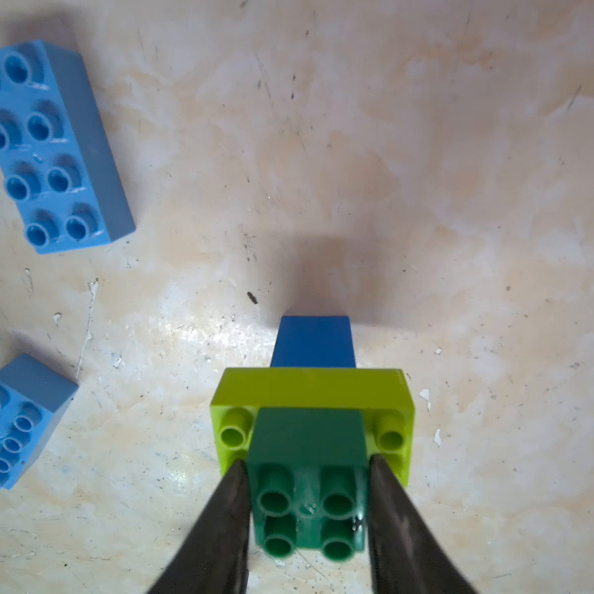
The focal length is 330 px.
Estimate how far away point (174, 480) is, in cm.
19.7
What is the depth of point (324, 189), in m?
0.137
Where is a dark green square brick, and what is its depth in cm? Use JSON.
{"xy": [309, 458], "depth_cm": 8.4}
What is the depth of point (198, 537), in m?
0.067
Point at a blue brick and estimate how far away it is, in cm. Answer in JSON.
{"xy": [314, 342], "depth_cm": 13.9}
